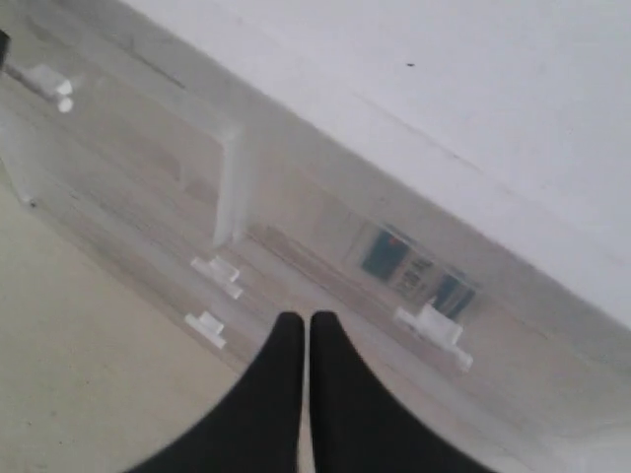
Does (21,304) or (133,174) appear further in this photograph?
(21,304)

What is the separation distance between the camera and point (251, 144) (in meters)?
0.159

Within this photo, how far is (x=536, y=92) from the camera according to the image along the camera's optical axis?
160mm

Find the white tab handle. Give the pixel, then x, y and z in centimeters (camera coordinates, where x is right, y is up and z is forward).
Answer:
(432, 322), at (4.5, -4.1, 18.5)

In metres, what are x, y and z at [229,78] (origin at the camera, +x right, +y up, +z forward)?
(-0.024, 0.039, 0.137)

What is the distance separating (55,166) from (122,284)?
93 mm

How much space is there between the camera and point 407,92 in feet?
0.475

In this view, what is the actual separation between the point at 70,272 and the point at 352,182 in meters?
0.268

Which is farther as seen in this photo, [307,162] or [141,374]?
[141,374]

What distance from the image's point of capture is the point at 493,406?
20.0 centimetres

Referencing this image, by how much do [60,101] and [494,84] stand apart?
19.1 cm

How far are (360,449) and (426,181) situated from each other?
77 mm

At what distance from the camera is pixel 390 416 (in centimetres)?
7.3

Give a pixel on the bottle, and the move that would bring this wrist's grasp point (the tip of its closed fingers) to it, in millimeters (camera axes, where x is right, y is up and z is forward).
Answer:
(415,268), offset (36, 14, 48)

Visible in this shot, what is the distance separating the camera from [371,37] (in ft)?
0.513

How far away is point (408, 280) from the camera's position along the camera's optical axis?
0.573ft

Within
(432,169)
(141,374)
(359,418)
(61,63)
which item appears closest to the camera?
(359,418)

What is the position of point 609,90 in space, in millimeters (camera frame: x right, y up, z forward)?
(103, 44, 171)

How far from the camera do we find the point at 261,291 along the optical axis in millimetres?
241
